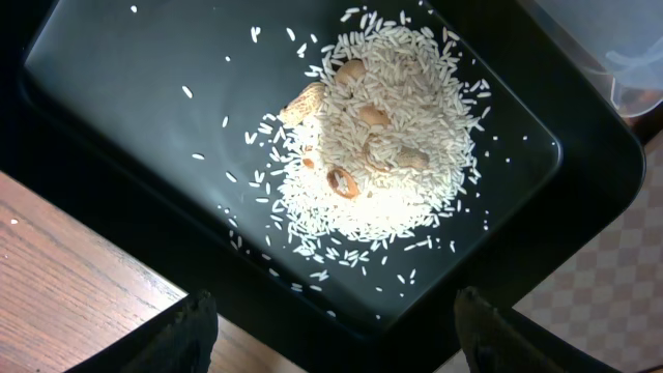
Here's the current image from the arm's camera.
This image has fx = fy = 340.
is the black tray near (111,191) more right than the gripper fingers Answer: No.
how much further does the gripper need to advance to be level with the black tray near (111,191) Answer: Estimated 8.1cm.
